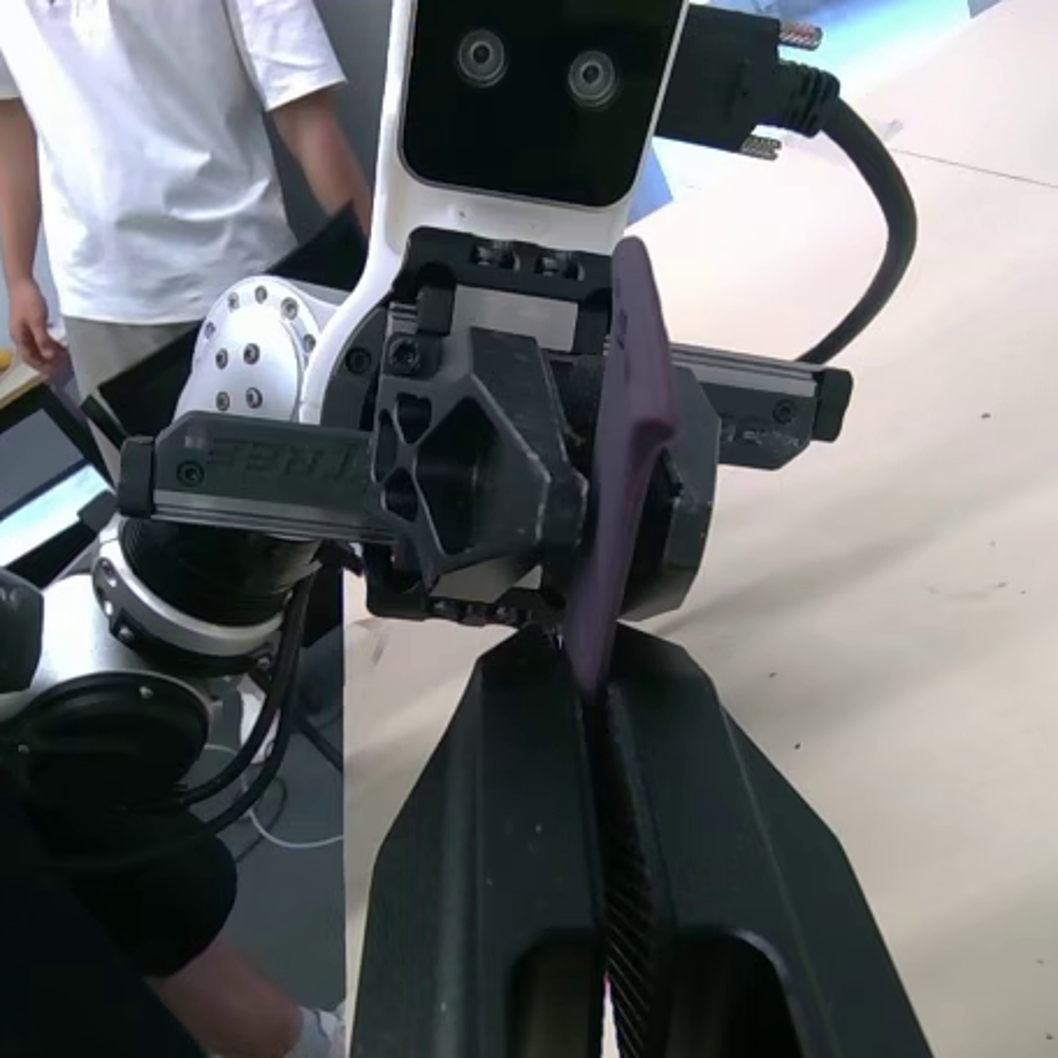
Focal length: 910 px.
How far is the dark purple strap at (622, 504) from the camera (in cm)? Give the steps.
Physical span: about 3.6 cm
Edges: (597, 689), (654, 280)
Span in pixels = sqrt((654 - 597)^2 + (689 - 280)^2) = 413 px
Distance = focal length * physical span / span in pixels = 910 * 3.6 / 413 = 7.9 cm
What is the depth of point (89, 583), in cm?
31.1
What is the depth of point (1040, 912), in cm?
19.8
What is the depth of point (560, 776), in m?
0.068
